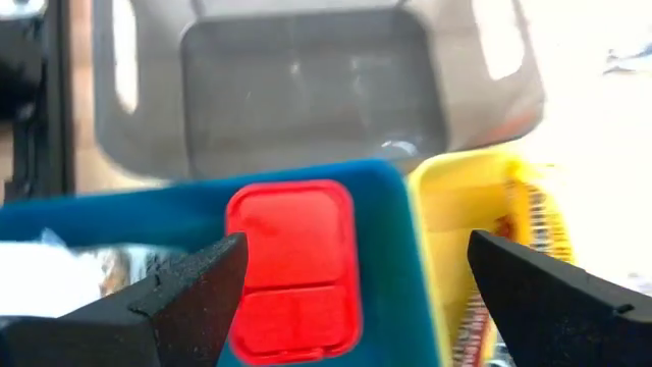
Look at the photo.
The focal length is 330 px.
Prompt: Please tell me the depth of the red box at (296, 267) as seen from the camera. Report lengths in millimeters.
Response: I'd estimate 128 mm.

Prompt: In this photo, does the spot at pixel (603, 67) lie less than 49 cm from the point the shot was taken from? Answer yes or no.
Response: Yes

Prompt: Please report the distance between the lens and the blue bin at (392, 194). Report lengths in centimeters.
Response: The blue bin at (392, 194) sits about 15.9 cm away.

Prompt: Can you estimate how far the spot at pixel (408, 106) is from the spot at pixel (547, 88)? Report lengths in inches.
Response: Looks like 4.2 in.

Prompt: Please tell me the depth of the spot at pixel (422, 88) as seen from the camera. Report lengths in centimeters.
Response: Estimated at 23.1 cm.

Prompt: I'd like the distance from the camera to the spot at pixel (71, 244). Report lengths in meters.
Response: 0.171 m or so.

